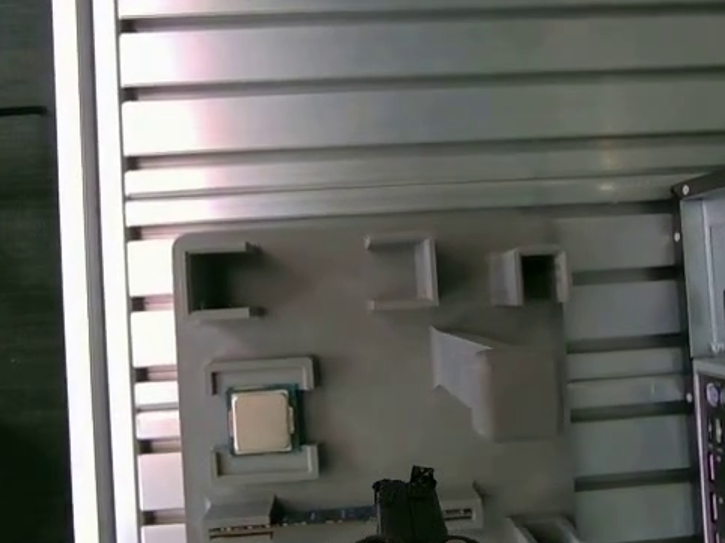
What's the range from the camera to the surface at [197, 507] in cm? Number only.
32.6
Which is closest to the camera between the surface at [599, 110] and the surface at [41, 256]?
surface at [599, 110]
For the log: distance between the surface at [336, 98] and the surface at [599, 110] in cm? Number only.
15.7
how far away is the surface at [86, 488] from the surface at [578, 279]
Measure in cm. Number only.
30.4
